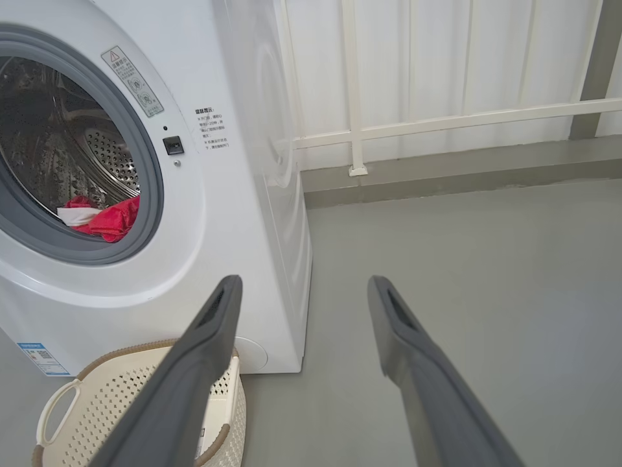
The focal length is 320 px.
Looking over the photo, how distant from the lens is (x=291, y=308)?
57.7 cm

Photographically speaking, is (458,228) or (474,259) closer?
(474,259)

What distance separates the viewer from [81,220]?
55.4 centimetres

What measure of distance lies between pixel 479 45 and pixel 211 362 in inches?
56.65

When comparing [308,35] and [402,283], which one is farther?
[308,35]

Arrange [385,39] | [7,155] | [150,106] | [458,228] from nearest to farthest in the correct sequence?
1. [150,106]
2. [7,155]
3. [458,228]
4. [385,39]

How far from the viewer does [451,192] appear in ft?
4.142

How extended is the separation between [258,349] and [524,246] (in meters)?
0.790

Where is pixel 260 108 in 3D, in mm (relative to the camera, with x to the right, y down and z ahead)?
(-76, -185, 487)

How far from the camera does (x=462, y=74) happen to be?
123.1cm

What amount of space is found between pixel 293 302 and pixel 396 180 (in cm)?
83.5

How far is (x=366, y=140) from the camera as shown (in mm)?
1345

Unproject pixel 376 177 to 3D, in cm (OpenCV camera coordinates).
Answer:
(26.1, -22.5, 133.4)

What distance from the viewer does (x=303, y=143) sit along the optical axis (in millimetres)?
1359

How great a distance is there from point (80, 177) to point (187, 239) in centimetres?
52.4

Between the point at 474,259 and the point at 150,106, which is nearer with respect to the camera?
the point at 150,106

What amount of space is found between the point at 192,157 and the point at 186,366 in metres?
0.398

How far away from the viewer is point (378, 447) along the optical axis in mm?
495

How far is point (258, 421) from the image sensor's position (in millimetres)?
554

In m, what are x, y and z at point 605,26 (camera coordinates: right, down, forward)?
(0.973, -0.684, 1.095)

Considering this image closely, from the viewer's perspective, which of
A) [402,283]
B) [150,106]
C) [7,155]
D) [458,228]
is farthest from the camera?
[458,228]

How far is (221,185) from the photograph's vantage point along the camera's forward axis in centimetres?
41.7

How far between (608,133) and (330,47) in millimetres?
1188
